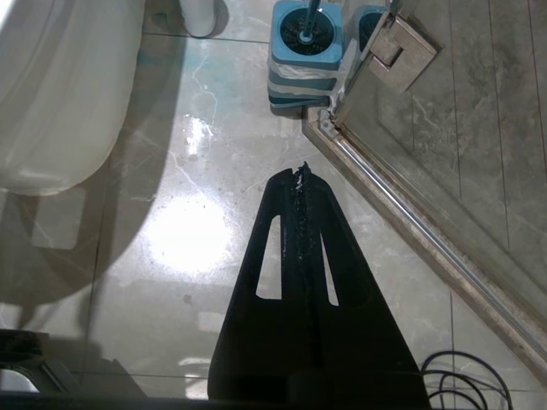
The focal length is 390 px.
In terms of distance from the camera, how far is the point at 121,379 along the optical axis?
594mm

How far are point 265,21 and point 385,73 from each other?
35.6 centimetres

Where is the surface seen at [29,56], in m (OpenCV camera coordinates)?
(-0.209, -0.127, 0.325)

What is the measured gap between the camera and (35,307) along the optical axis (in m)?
0.605

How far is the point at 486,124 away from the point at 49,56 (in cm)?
45.5

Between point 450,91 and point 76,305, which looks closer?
point 450,91

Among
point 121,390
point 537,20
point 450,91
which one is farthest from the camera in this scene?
point 121,390

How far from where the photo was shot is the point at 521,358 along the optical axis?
2.043 ft

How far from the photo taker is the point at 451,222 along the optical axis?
59.7cm

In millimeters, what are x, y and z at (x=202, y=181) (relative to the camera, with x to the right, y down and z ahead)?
(-121, -40, 669)

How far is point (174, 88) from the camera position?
0.705 metres

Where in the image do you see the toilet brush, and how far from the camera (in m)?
(307,25), 0.507 m

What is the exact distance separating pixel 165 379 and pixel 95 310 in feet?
0.507

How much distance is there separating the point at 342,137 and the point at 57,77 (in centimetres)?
42.2

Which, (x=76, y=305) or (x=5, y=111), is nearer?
(x=5, y=111)

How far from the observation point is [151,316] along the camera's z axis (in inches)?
24.25

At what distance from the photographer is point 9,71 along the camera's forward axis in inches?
12.25

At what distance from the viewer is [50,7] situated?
0.331m
